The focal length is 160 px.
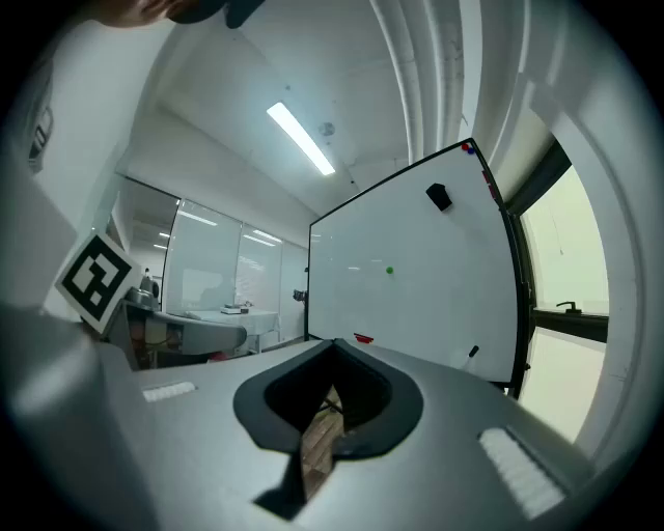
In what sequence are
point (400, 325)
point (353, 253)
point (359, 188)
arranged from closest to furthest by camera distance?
point (400, 325) → point (353, 253) → point (359, 188)

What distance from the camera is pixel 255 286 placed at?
2.69 metres

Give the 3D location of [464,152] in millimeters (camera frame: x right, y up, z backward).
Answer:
(523, 444, -443)

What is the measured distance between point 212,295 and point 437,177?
9.337 feet

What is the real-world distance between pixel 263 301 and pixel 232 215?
64.61 inches

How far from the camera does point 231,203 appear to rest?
2283 mm

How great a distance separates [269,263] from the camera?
2961 mm

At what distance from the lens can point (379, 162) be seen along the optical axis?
7.060 ft

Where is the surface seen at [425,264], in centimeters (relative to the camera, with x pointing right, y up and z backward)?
(36.0, -0.7, -56.6)

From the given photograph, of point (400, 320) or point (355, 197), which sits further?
point (355, 197)

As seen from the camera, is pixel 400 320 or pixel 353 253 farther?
pixel 353 253

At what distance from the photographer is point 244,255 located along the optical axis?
252.2 centimetres

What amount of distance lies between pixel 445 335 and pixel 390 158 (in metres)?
2.44

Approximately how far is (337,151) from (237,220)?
1993mm

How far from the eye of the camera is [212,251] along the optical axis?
205.0cm

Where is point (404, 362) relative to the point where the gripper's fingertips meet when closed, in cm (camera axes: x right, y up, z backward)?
(4.3, 0.2, 3.8)

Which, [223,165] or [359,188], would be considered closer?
[223,165]

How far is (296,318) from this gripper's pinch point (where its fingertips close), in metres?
3.69

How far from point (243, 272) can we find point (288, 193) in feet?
6.49

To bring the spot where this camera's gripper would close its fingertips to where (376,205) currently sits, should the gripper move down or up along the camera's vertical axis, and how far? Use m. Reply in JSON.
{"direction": "up", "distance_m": 0.355}

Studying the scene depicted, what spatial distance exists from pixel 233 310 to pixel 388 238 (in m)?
2.17

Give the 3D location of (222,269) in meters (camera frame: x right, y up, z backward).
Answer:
(-1.771, -0.095, -2.183)

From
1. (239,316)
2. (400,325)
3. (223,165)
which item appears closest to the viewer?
(400,325)

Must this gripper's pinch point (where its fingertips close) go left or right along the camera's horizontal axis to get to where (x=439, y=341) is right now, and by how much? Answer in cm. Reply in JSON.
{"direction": "right", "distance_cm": 39.7}

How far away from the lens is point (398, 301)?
63.9 cm

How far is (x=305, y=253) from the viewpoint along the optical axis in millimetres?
3850

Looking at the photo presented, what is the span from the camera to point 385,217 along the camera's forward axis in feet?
2.41
